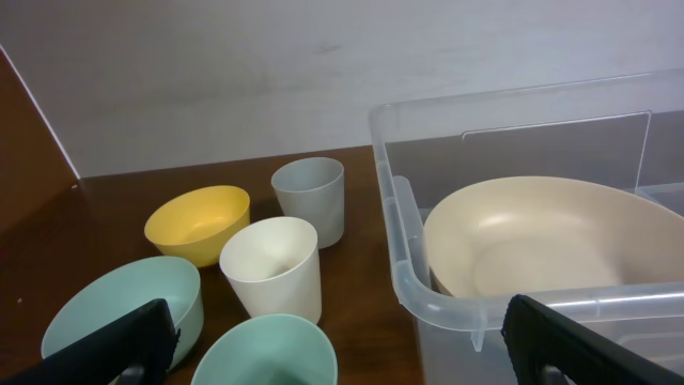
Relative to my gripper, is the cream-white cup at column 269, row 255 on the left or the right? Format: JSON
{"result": "left"}
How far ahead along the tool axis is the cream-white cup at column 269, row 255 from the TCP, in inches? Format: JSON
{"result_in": 7.2}
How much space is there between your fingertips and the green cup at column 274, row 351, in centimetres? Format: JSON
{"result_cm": 14.2}
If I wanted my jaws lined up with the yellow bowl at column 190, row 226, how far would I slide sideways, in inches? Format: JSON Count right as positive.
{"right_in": -7.7}
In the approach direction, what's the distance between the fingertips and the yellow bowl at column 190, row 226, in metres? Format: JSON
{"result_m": 0.309}
